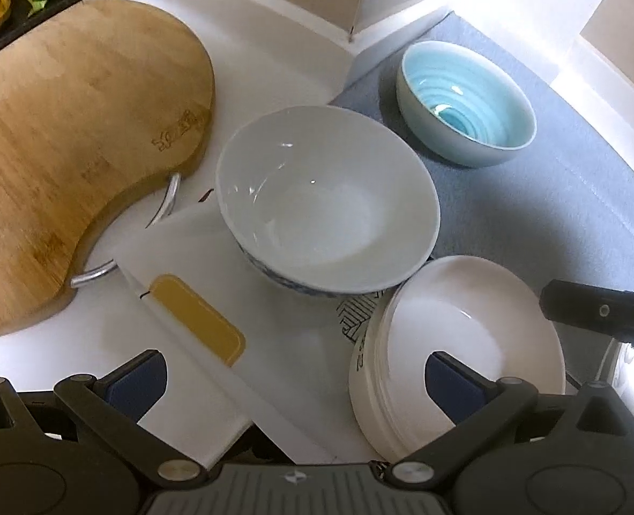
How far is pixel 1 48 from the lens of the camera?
0.232 metres

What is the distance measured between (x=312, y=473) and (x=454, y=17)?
0.443 metres

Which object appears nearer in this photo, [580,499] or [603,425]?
[580,499]

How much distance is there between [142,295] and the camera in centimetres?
20.1

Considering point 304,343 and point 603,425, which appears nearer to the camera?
point 603,425

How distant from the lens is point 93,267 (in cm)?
20.1

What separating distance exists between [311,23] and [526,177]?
193 millimetres

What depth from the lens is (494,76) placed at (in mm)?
296

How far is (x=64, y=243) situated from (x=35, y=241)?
1.8 cm

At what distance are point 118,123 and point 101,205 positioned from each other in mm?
60

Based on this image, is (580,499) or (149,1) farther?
(149,1)

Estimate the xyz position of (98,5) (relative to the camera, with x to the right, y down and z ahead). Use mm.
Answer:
(-195, -229, 266)

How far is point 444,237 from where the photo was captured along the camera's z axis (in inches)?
9.14

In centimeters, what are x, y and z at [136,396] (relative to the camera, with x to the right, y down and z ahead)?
(-5.3, 4.1, 10.4)

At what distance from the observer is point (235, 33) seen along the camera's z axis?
0.882 feet

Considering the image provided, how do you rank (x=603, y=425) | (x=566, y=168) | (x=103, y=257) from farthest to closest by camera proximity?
(x=566, y=168) → (x=103, y=257) → (x=603, y=425)

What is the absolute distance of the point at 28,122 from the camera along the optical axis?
0.662 ft

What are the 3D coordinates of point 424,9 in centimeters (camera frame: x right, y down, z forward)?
(10.1, -22.9, 30.6)

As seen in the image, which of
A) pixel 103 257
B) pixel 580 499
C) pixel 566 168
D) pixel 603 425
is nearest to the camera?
pixel 580 499

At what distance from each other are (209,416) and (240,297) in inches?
2.66

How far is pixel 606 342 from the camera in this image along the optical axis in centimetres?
22.6

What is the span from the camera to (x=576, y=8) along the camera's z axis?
0.278m

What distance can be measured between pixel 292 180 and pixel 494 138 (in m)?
0.169
